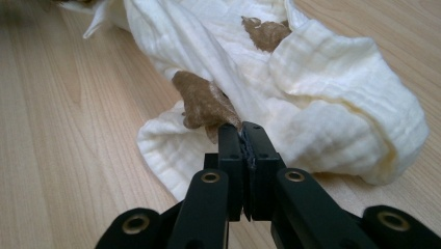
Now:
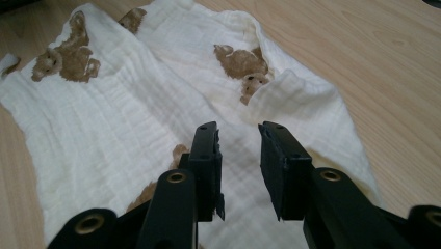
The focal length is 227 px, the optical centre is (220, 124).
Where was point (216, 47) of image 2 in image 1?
[244, 18]
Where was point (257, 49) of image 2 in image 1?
[285, 21]
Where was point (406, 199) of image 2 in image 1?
out of view
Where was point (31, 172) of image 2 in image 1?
[58, 141]
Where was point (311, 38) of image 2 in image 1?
[346, 10]
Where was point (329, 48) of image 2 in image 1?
[366, 19]
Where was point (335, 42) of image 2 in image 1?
[373, 13]
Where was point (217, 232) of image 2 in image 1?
hidden
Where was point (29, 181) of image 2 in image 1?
[56, 149]
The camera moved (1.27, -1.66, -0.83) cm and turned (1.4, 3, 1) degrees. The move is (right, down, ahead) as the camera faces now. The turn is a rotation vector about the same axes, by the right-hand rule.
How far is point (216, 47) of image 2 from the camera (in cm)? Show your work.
Same point in image 1: (244, 18)
Lens distortion: small
With the camera's turn undone = (244, 18) rotated by (-1.4, -3, -1) degrees = (230, 25)
Shift in y = 25 - 47 = -22 px
Pixels from centre = 25 - 124 = -99 px
Depth = (focal length * move down - pixels from centre * move ahead) / shift = (227 * (-1.66) - (-99) * (-0.83)) / (-22) = (-376.82 - 82.17) / (-22) = -458.99 / (-22) = 20.9 cm
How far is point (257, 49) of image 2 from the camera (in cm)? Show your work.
Same point in image 1: (285, 21)
Lens distortion: small
With the camera's turn undone = (285, 21) rotated by (-1.4, -3, -1) degrees = (270, 28)
Shift in y = 28 - 49 = -21 px
Pixels from centre = 28 - 124 = -96 px
Depth = (focal length * move down - pixels from centre * move ahead) / shift = (227 * (-1.66) - (-96) * (-0.83)) / (-21) = (-376.82 - 79.68) / (-21) = -456.5 / (-21) = 21.7 cm
